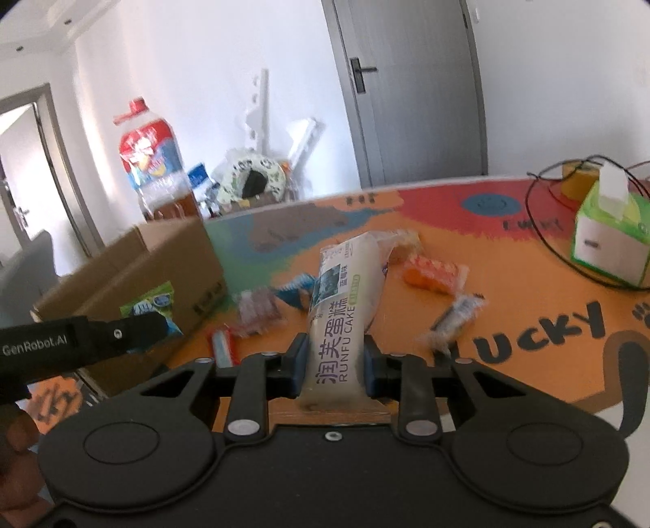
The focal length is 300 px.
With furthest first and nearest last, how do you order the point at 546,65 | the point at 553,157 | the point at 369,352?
the point at 553,157
the point at 546,65
the point at 369,352

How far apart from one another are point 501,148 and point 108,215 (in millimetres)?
3228

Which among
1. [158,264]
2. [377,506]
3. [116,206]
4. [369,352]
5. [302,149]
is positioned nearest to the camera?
[377,506]

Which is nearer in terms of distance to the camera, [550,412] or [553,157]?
[550,412]

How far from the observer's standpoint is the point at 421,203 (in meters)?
0.460

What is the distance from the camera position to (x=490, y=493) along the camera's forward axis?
35 millimetres

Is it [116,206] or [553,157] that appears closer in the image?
[553,157]

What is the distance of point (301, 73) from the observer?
5.240ft

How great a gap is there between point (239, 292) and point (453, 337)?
0.817ft

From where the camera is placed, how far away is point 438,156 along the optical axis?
71.67 inches

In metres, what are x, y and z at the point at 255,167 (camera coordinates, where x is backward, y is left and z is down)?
(-1.642, 0.448, -0.576)

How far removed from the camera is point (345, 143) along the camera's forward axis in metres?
1.837

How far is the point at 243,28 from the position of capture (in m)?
1.420

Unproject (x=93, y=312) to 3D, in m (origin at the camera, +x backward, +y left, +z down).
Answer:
(-0.191, 0.199, 0.037)

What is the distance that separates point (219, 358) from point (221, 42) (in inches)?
81.80

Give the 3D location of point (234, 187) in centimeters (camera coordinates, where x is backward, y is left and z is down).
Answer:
(-169.4, 58.9, -47.6)

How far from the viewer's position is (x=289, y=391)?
93 millimetres

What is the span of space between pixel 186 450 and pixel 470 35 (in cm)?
211.9

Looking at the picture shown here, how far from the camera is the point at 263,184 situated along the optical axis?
1736 mm

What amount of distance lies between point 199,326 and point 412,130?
72.09 inches

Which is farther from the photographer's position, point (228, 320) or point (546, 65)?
point (546, 65)

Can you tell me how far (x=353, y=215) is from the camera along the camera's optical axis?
1.546ft

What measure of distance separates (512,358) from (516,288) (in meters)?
0.088
